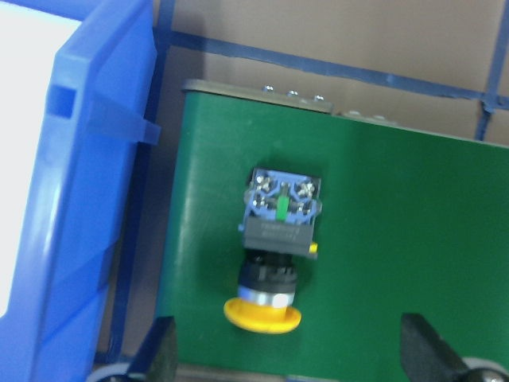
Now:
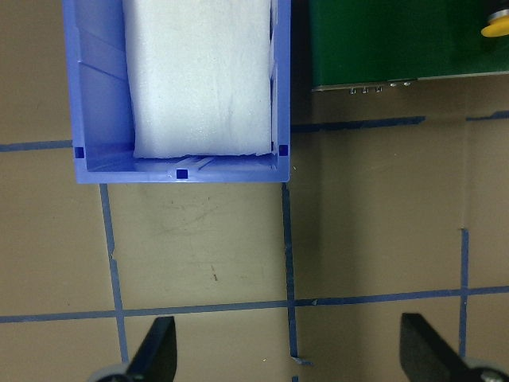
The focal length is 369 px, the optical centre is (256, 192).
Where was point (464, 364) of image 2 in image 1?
on the gripper
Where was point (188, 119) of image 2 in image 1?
out of view
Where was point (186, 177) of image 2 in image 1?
out of view
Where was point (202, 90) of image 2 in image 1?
out of view
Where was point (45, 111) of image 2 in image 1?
out of view
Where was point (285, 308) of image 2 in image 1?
out of view
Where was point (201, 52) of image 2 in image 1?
out of view
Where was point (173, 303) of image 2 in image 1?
out of view
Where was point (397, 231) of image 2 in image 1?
out of view
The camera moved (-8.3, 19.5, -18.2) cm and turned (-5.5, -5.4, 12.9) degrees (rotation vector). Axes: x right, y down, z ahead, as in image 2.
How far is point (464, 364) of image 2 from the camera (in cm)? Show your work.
Same point in image 1: it moves with the camera, so can't triangulate
Estimated depth ~ 11.3 cm
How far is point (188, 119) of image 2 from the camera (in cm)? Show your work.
Same point in image 1: out of view, so can't triangulate
Estimated depth ~ 43.7 cm
